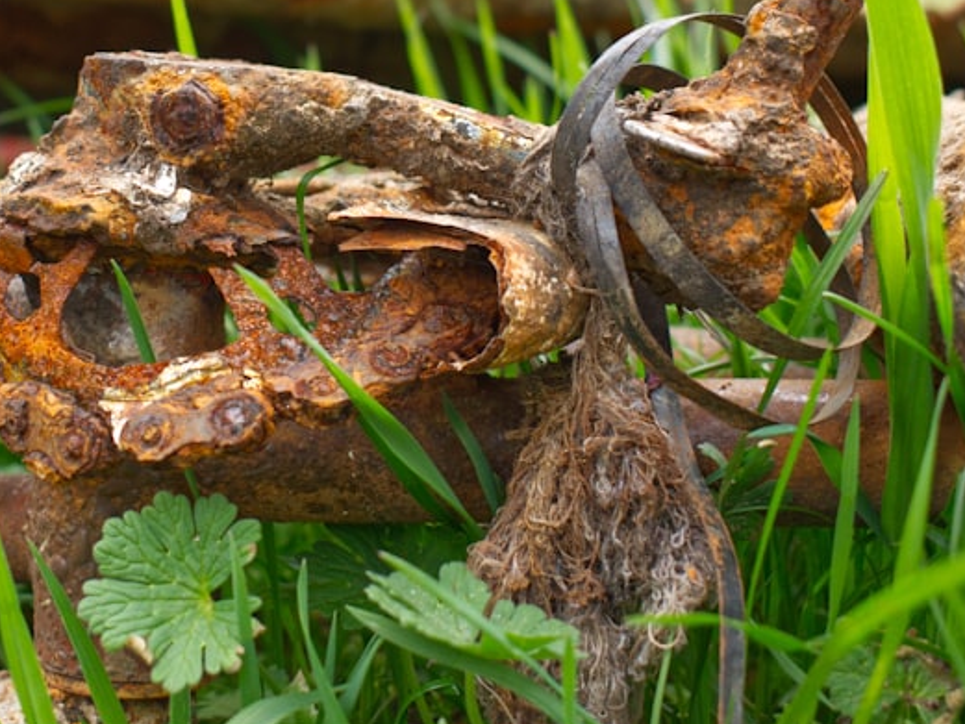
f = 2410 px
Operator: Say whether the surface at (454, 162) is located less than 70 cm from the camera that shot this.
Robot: Yes
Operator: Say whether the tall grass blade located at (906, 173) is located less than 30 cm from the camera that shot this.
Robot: No
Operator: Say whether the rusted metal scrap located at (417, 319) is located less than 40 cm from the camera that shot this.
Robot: No
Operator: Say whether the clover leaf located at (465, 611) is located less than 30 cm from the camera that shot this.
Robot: No
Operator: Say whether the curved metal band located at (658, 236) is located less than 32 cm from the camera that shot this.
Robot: No
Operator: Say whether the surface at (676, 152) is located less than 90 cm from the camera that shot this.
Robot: Yes
